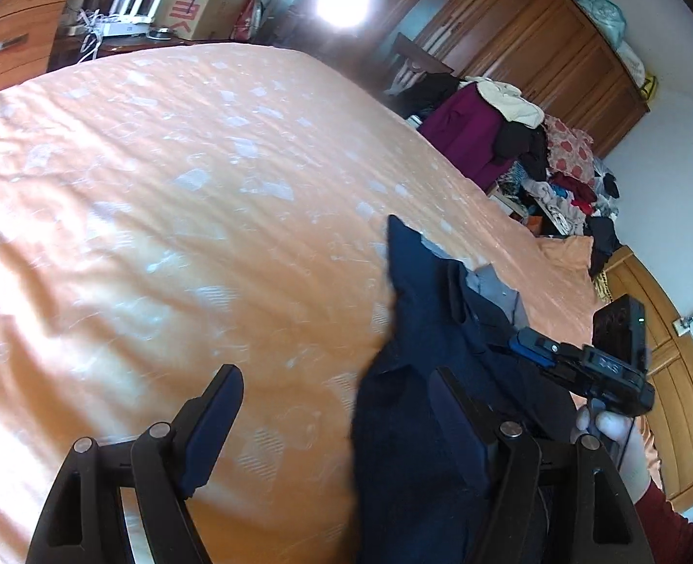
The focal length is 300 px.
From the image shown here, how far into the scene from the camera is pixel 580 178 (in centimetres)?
138.4

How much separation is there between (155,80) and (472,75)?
2071 mm

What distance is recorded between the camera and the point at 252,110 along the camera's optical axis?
1.199ft

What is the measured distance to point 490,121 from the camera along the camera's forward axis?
1.295 m

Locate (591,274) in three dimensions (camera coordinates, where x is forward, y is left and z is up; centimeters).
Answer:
(131.2, -141.2, 5.7)

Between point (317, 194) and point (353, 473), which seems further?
point (317, 194)

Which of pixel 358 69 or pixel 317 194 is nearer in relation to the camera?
pixel 317 194

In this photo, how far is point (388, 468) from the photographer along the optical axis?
0.517 ft

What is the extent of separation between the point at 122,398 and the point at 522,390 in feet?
1.337

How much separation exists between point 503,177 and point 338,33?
1.484 metres

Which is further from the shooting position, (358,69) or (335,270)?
(358,69)

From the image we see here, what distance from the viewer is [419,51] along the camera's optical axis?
1514 mm

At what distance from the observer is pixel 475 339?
1.046ft

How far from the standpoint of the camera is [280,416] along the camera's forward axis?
0.147m

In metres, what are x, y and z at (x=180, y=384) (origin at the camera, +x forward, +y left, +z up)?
(0.123, 0.079, -0.048)

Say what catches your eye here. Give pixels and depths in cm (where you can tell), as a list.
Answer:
- dark red sleeve (682, 540)
- wooden wardrobe (535, 54)
- wide bed (146, 209): 16.7 cm
- dark navy garment (418, 405): 20.8 cm
- cardboard box (195, 5)

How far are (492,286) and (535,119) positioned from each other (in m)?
1.386

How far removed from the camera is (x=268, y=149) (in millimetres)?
319
